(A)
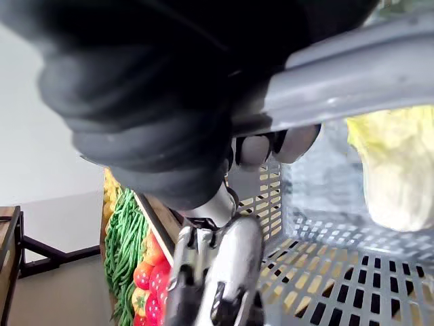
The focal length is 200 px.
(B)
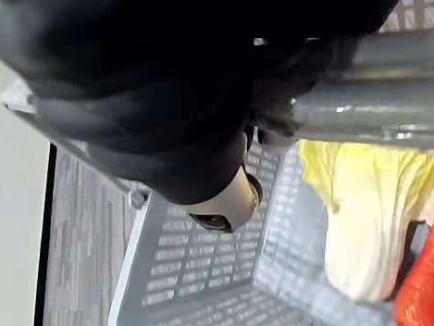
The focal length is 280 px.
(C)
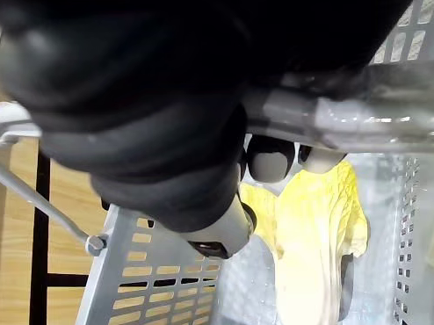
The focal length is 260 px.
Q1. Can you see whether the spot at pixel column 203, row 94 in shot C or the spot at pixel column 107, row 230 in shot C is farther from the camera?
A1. The spot at pixel column 107, row 230 in shot C

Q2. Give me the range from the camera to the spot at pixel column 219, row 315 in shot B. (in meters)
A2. Roughly 0.286 meters

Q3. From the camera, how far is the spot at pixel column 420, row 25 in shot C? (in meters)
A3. Roughly 0.201 meters

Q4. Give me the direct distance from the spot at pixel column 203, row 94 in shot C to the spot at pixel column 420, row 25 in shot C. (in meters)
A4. Roughly 0.232 meters

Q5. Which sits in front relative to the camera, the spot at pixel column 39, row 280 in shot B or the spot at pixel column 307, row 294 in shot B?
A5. The spot at pixel column 307, row 294 in shot B

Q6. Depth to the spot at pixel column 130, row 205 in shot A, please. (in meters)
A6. Roughly 0.675 meters

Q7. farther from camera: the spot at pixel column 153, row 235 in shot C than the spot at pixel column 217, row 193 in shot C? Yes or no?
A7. Yes

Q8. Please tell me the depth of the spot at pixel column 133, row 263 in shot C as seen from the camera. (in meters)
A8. Roughly 0.237 meters

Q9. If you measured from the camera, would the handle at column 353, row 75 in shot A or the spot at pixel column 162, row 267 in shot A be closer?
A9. The handle at column 353, row 75 in shot A

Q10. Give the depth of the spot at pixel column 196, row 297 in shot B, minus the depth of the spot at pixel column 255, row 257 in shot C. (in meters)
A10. -0.048 meters

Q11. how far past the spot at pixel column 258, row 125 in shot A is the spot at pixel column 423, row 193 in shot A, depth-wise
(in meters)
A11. Roughly 0.102 meters

